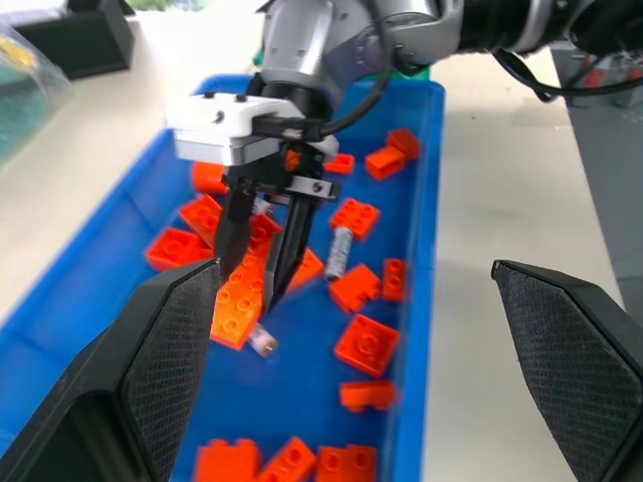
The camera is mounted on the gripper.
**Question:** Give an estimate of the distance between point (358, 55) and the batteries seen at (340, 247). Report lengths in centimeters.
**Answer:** Roughly 12.6 centimetres

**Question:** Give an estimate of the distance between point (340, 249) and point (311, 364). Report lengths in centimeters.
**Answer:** Roughly 8.3 centimetres

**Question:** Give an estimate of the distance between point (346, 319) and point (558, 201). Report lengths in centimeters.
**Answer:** Roughly 20.5 centimetres

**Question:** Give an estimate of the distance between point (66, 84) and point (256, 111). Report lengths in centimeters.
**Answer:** Roughly 52.2 centimetres

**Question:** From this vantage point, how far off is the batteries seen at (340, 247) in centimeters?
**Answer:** Roughly 28.4 centimetres

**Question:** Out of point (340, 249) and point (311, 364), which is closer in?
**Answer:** Point (311, 364)

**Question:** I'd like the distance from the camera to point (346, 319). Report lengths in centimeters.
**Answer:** Roughly 26.0 centimetres

